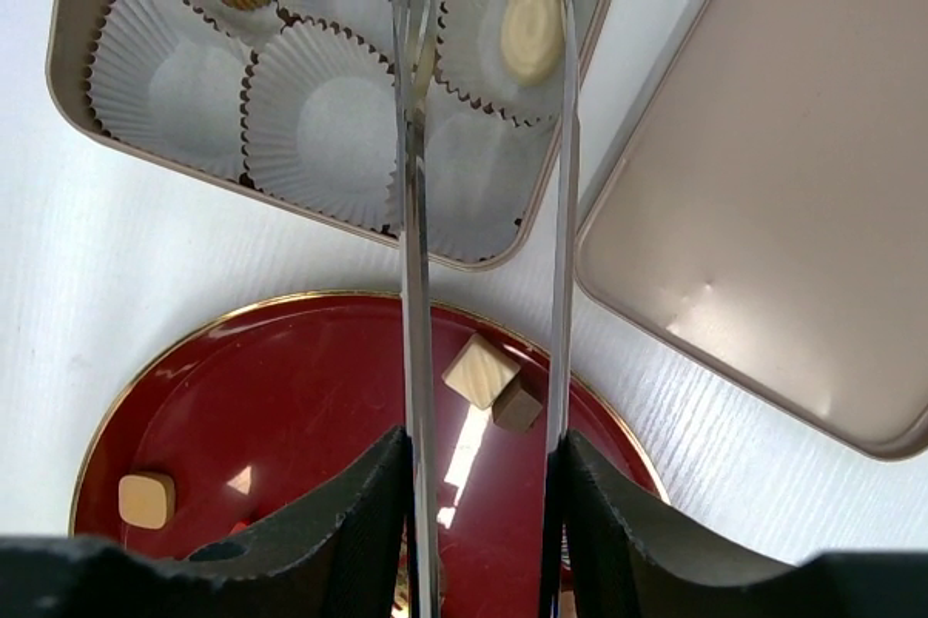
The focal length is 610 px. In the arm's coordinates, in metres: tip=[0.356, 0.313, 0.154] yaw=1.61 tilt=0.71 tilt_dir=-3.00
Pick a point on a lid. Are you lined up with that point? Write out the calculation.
Lid: at (786, 224)
Going straight down, the gripper lands at: (513, 363)
Error right in the picture ≈ 0.118 m
Error up in the picture ≈ 0.061 m
Picture right, in the arm's axes = (cos(yaw), sin(yaw)) = (cos(1.61), sin(1.61)) = (-0.039, 0.999)
Picture up, in the arm's axes = (-sin(yaw), cos(yaw)) = (-0.999, -0.039)
Move = error right * picture right + error up * picture up = 0.118 * (-0.039, 0.999) + 0.061 * (-0.999, -0.039) = (-0.066, 0.116) m
New position = tip + move = (0.356, 0.313) + (-0.066, 0.116) = (0.290, 0.429) m
Distance to move = sqrt((-0.066)^2 + 0.116^2) = 0.133 m
Lined up (within 0.02 m)? 0.133 >= 0.02, so no
